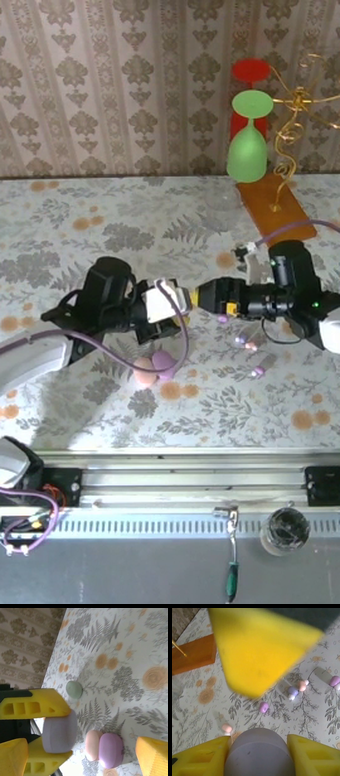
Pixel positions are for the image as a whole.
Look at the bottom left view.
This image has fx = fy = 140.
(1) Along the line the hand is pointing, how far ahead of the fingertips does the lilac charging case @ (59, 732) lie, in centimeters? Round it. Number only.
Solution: 2
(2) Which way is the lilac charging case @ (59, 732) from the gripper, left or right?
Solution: left
